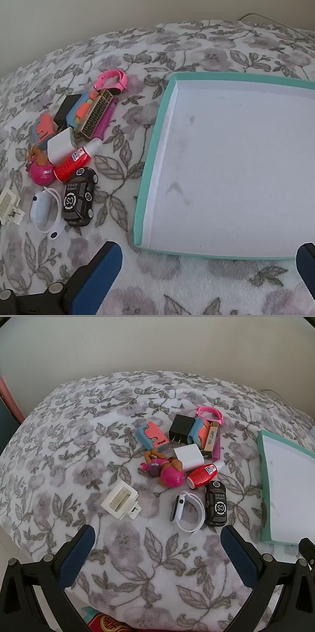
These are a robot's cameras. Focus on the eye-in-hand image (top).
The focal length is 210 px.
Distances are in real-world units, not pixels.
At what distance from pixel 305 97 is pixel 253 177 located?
0.166 metres

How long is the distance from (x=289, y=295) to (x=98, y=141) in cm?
28.4

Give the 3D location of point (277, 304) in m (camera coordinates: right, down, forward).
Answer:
(0.102, 0.134, 0.133)

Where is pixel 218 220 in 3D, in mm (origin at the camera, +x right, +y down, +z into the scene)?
(59, 61, 193)

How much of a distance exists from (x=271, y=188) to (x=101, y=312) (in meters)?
0.225

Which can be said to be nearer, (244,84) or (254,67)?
(244,84)

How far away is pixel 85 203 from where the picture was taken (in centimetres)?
23.0

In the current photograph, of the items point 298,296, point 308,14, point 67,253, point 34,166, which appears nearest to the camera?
point 298,296

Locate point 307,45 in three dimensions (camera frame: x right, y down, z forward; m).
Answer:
(0.307, -0.264, 0.330)

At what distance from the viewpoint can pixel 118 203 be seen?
0.235 metres

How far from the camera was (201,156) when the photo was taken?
235 mm

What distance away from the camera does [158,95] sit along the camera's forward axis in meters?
0.316

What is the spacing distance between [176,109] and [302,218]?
20.8 cm

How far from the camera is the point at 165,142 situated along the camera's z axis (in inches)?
10.13

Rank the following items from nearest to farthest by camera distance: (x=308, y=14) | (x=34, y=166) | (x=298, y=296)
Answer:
1. (x=298, y=296)
2. (x=34, y=166)
3. (x=308, y=14)

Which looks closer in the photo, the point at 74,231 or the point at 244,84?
the point at 74,231

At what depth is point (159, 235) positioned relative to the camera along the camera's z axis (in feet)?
0.659

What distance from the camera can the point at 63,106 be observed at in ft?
1.072

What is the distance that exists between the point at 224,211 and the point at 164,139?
0.114m

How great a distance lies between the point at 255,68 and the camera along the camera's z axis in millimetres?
307

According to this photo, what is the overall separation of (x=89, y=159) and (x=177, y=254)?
17.1cm

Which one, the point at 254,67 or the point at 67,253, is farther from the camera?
the point at 254,67

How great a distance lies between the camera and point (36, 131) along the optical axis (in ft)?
1.089
